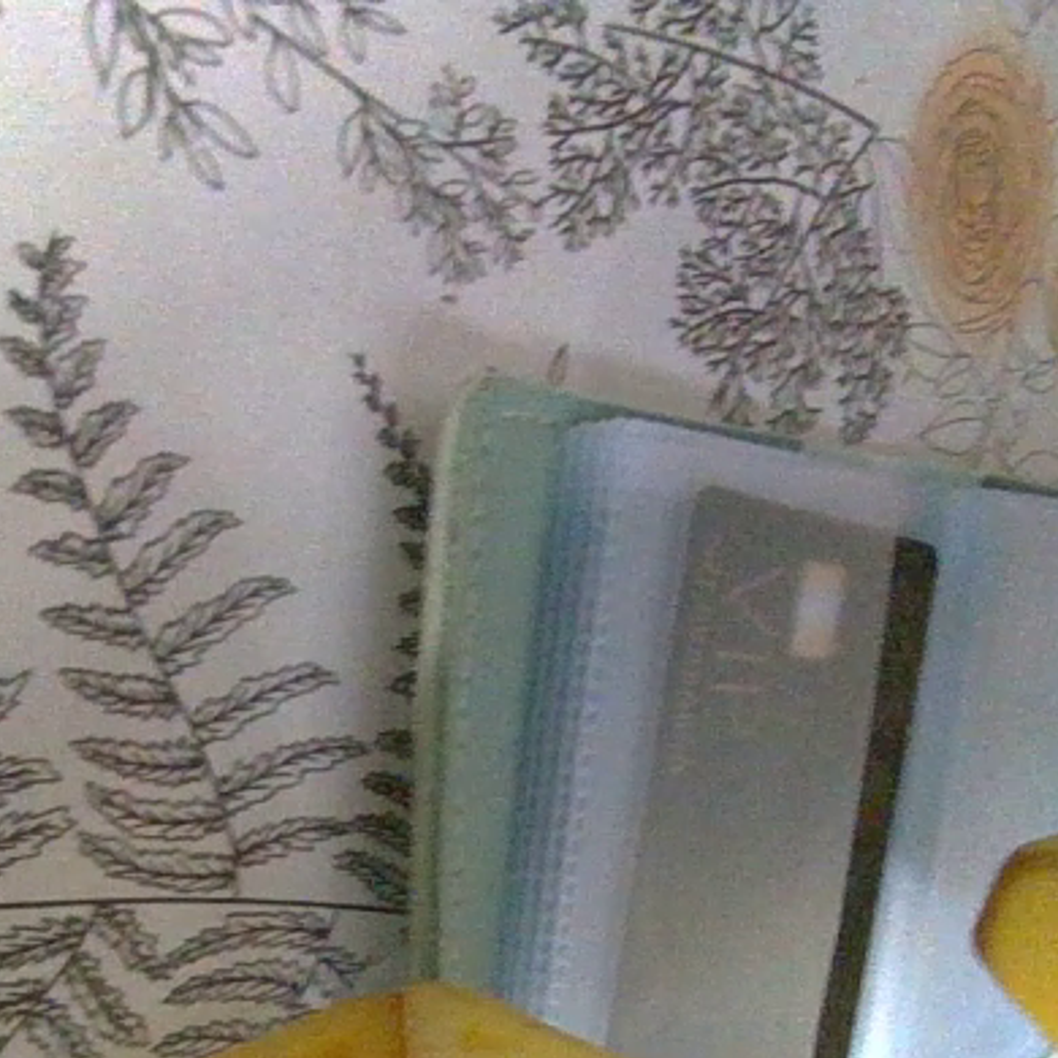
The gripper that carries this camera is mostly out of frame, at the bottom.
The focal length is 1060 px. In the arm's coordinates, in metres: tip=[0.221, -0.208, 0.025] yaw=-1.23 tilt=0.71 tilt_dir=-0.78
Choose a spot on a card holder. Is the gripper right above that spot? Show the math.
Card holder: at (473, 703)
Where the gripper would land: (326, 989)
Offset right in the picture ≈ 0.015 m
Offset up in the picture ≈ 0.028 m
Picture right, in the arm's axes = (cos(yaw), sin(yaw)) = (cos(-1.23), sin(-1.23)) = (0.334, -0.942)
Picture up, in the arm's axes = (-sin(yaw), cos(yaw)) = (0.942, 0.334)
Move = offset right × picture right + offset up × picture up = 0.015 × (0.334, -0.942) + 0.028 × (0.942, 0.334) = (0.031, -0.005) m
Goal = tip + move = (0.221, -0.208) + (0.031, -0.005) = (0.252, -0.213) m
Distance to move = √(0.031² + (-0.005)²) = 0.031 m
Lined up (within 0.02 m)? 0.031 ≥ 0.02, so no
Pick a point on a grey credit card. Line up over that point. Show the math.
Grey credit card: at (741, 817)
Where the gripper would land: (326, 989)
Offset right in the picture ≈ 0.059 m
Offset up in the picture ≈ 0.007 m
Picture right, in the arm's axes = (cos(yaw), sin(yaw)) = (cos(-1.23), sin(-1.23)) = (0.334, -0.942)
Picture up, in the arm's axes = (-sin(yaw), cos(yaw)) = (0.942, 0.334)
Move = offset right × picture right + offset up × picture up = 0.059 × (0.334, -0.942) + 0.007 × (0.942, 0.334) = (0.026, -0.053) m
Goal = tip + move = (0.221, -0.208) + (0.026, -0.053) = (0.247, -0.261) m
Distance to move = √(0.026² + (-0.053)²) = 0.059 m
Lined up before moving (within 0.02 m)? 0.059 ≥ 0.02, so no
